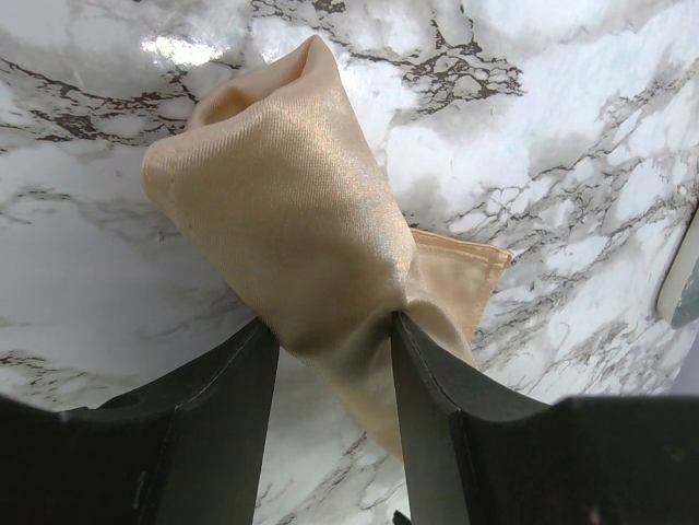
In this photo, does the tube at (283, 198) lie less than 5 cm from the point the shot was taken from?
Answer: Nope
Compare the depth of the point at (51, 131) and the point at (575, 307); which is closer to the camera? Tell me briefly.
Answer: That would be the point at (51, 131).
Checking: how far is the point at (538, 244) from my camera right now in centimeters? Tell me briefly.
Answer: Somewhere near 24.4 cm.
